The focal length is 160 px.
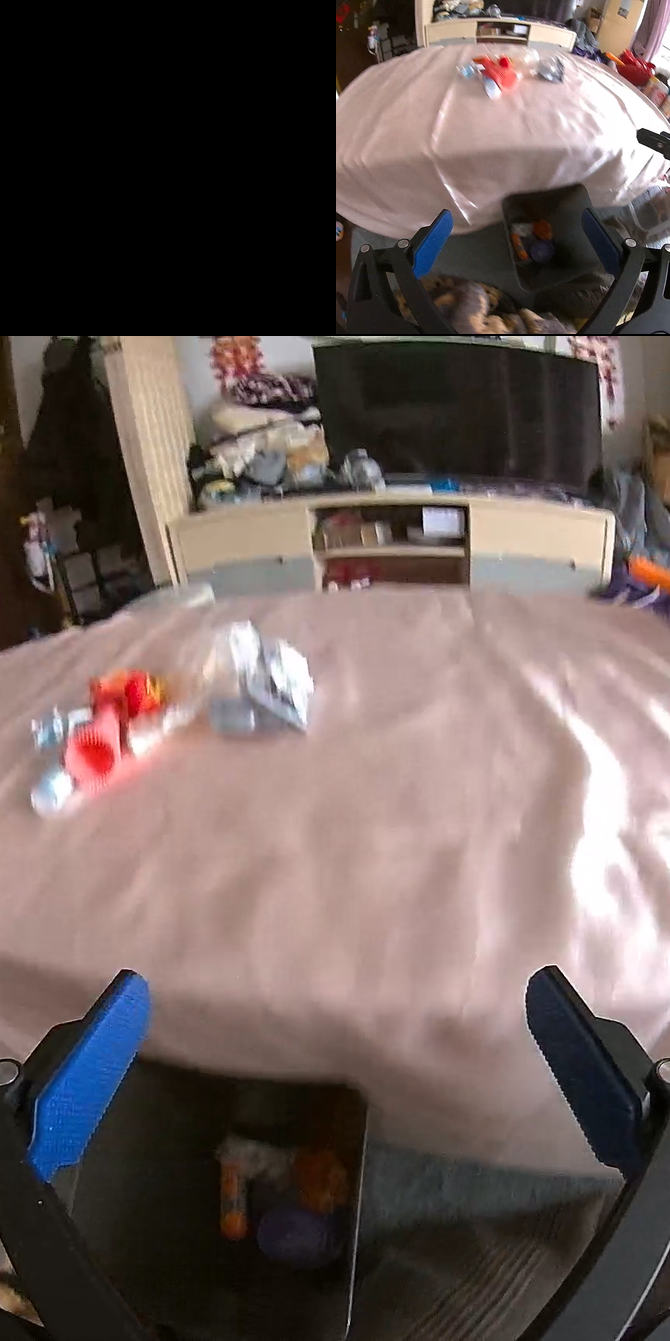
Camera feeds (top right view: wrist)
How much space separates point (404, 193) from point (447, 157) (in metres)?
0.103

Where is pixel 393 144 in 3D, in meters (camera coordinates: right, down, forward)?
(-0.136, -0.027, 0.160)

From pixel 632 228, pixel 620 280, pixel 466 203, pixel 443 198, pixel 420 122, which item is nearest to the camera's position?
pixel 620 280

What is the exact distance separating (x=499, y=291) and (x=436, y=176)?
37.3cm

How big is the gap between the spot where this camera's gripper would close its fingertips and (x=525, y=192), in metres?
0.171

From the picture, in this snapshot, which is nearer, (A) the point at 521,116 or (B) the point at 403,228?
(A) the point at 521,116

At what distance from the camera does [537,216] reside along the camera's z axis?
1.517 ft

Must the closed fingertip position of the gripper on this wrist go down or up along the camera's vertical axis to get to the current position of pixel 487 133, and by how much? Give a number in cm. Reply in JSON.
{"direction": "up", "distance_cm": 7.1}

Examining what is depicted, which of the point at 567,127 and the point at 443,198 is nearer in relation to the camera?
the point at 567,127

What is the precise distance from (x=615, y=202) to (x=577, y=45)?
65.75 inches

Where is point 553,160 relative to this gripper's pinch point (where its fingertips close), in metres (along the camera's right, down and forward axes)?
(0.054, -0.042, 0.068)

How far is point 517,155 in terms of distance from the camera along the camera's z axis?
179 millimetres

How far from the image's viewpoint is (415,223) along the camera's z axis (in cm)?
27.1

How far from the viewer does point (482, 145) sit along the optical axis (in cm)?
16.8

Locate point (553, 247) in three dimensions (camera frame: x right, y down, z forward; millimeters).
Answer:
(148, 249, 423)

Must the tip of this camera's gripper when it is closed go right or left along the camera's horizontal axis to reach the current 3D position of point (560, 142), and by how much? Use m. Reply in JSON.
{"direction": "right", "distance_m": 0.057}

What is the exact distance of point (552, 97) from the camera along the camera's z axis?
23.9 cm

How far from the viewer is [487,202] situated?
282 millimetres

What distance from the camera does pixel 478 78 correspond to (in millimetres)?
256

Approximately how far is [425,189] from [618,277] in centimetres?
22.0

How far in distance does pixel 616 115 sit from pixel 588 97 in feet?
0.221

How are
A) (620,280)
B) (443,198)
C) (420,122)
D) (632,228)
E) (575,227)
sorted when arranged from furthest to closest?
(632,228) → (575,227) → (443,198) → (420,122) → (620,280)

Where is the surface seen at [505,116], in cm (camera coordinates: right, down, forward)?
(0.3, -6.4, 19.7)

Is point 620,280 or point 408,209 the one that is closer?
point 620,280

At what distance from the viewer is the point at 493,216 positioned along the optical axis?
1.093ft

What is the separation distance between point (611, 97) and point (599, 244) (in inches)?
14.49

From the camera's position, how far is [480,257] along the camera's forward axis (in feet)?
1.334
